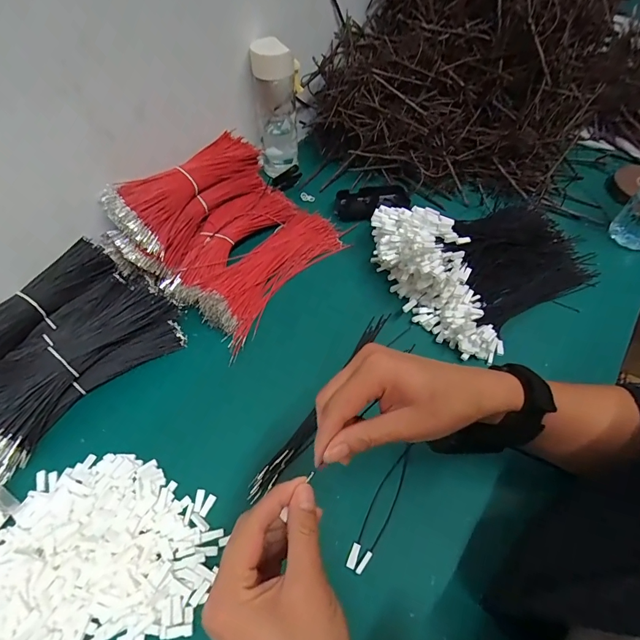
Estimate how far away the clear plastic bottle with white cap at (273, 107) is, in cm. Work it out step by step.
Edges: (266, 36), (283, 172)
Real span: about 21.0 cm
Span in the image = sqrt((283 - 266)^2 + (172 - 36)^2) = 137 px
Focal length: about 390 px
Distance = focal length * real span / span in the image = 390 * 21.0 / 137 = 59.8 cm
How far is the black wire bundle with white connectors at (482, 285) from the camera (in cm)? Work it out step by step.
Edges: (377, 269), (591, 271)
Real span: about 27.0 cm
Span in the image = sqrt((591 - 377)^2 + (271 - 269)^2) = 214 px
Distance = focal length * real span / span in the image = 390 * 27.0 / 214 = 49.2 cm
